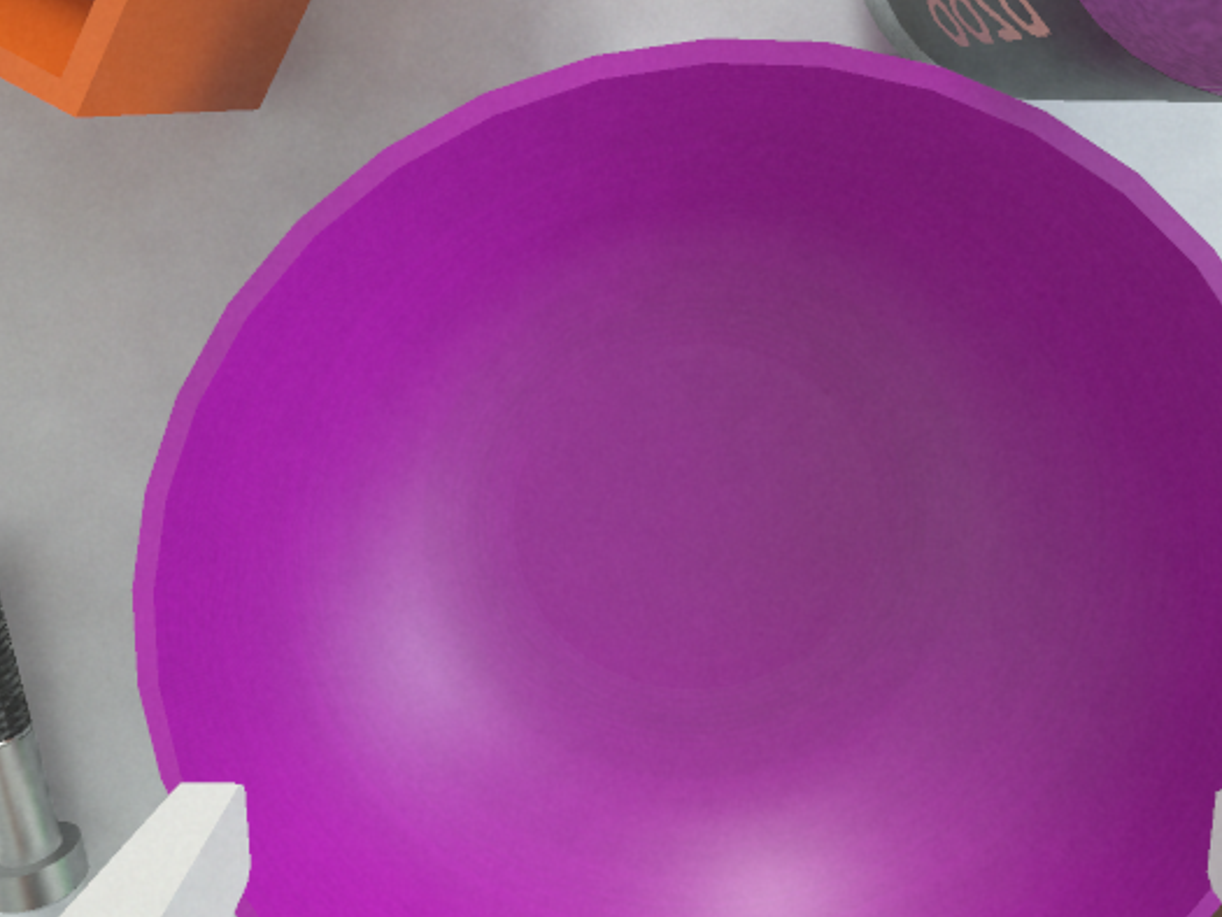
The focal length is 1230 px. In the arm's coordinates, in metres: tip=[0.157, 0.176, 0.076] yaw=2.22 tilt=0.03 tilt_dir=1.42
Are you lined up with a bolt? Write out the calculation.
Bolt: at (1, 738)
Where the gripper would land: (654, 451)
Gap right in the picture ≈ -0.121 m
Gap up in the picture ≈ -0.052 m
Picture right, in the arm's axes = (cos(yaw), sin(yaw)) = (cos(2.22), sin(2.22)) = (-0.605, 0.797)
Picture up, in the arm's axes = (-sin(yaw), cos(yaw)) = (-0.797, -0.605)
Move = gap right × picture right + gap up × picture up = -0.121 × (-0.605, 0.797) + (-0.052) × (-0.797, -0.605) = (0.115, -0.065) m
New position = tip + move = (0.157, 0.176) + (0.115, -0.065) = (0.272, 0.111) m
Length of the move = √(0.115² + (-0.065)²) = 0.132 m
Lined up (within 0.02 m)? 0.132 ≥ 0.02, so no
